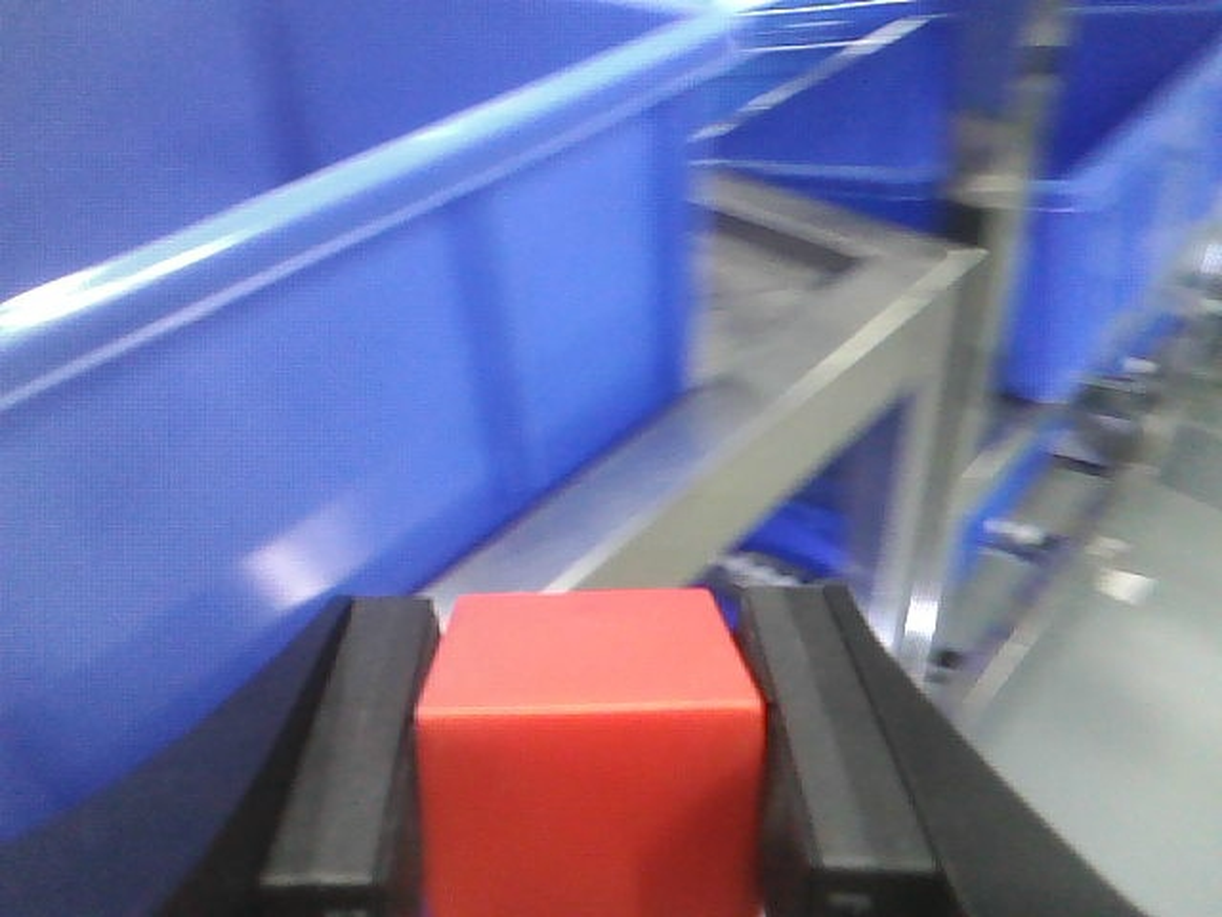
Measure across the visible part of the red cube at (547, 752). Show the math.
Real size ≈ 3.3 cm
Edge pixels: (419, 752), (764, 752)
Apparent size = 764 − 419 = 345 px
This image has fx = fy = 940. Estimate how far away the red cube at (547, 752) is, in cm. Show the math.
Depth = focal length × real size ÷ apparent size = 940 × 3.3 ÷ 345 = 9.0 cm
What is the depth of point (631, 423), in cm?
39.2
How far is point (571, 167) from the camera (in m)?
0.313
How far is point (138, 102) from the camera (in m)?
0.522
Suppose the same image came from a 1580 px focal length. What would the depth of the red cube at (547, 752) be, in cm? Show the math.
Depth = focal length × real size ÷ apparent size = 1580 × 3.3 ÷ 345 = 15.1 cm
